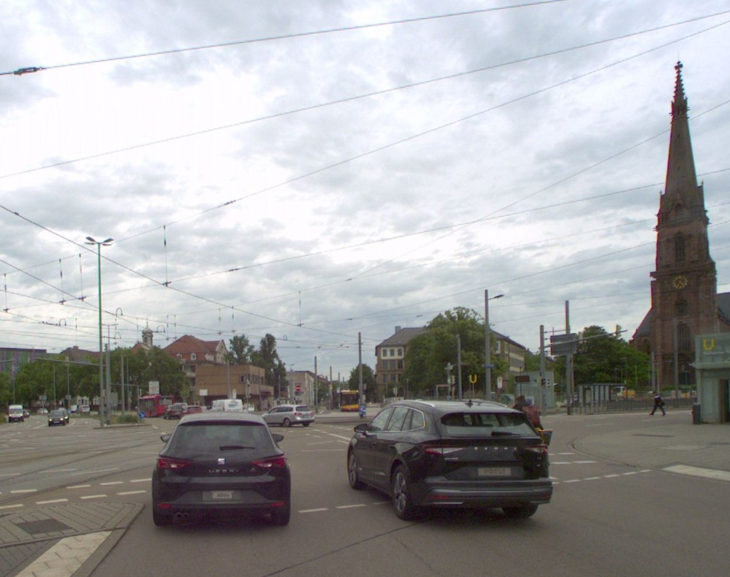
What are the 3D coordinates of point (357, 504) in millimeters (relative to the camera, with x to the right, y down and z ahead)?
(-128, 3246, 8329)

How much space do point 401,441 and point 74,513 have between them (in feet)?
15.1

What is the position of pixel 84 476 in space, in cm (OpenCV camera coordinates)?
(-632, 409, 1135)

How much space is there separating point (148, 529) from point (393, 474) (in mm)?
3457

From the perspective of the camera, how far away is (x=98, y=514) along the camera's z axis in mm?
6706

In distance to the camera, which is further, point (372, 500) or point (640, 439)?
point (640, 439)

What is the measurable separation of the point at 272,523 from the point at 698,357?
97.7ft

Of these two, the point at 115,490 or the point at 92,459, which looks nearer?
the point at 115,490

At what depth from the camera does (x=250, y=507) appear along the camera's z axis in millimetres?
5943

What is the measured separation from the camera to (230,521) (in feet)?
19.9

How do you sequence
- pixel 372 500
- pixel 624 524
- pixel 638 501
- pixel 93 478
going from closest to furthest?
pixel 624 524 < pixel 372 500 < pixel 638 501 < pixel 93 478

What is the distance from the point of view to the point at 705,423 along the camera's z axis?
2996cm

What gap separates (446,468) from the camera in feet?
21.7

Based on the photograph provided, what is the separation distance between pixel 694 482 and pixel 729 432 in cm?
1475

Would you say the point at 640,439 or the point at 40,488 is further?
the point at 640,439

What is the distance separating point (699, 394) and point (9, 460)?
100ft

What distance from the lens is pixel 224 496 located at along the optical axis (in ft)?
19.5

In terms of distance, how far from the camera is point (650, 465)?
14451 mm

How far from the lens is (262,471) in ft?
19.8

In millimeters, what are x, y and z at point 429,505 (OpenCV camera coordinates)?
(736, 2564, 6672)

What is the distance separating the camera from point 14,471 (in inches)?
484

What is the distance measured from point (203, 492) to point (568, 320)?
47019 millimetres

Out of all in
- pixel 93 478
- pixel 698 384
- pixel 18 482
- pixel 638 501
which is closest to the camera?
pixel 638 501
